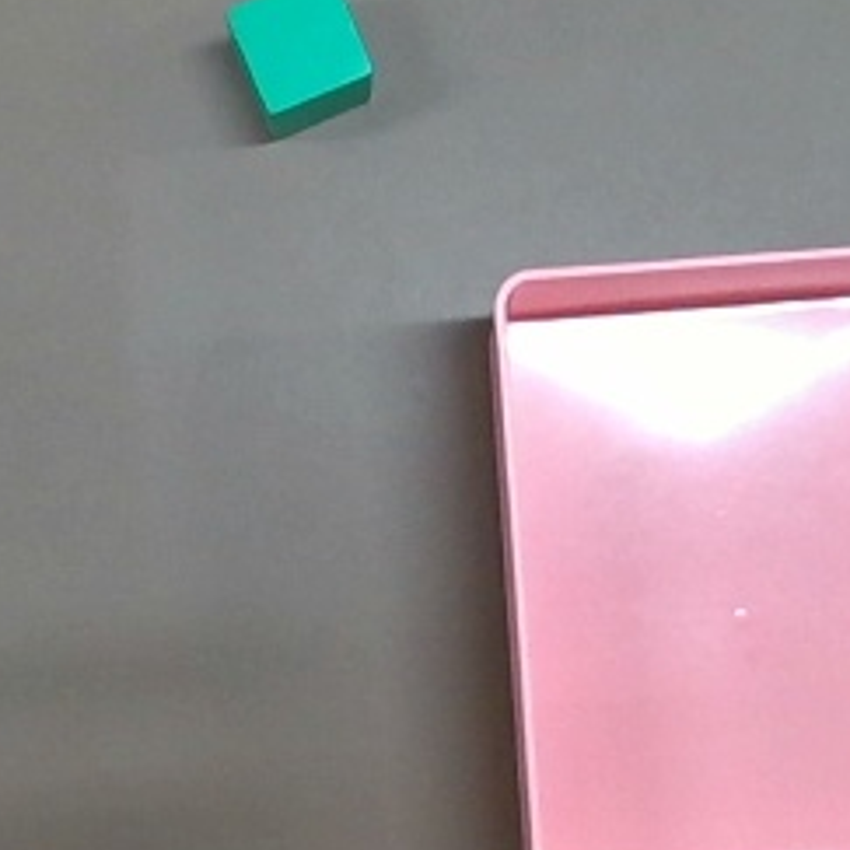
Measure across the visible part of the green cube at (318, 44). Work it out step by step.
Real size ≈ 5.1 cm
Opposite edges: (249, 74), (358, 28)
Size in the image = √((358 - 249)² + (74 - 28)²) = 118 px
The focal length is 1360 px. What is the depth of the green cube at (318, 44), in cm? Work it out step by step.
Depth = focal length · real size / size in the image = 1360 · 5.1 / 118 = 58.8 cm
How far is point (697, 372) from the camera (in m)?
0.64
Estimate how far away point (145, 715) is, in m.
0.65
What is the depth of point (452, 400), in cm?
63.7
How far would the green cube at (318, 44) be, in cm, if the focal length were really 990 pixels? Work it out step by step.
Depth = focal length · real size / size in the image = 990 · 5.1 / 118 = 42.8 cm
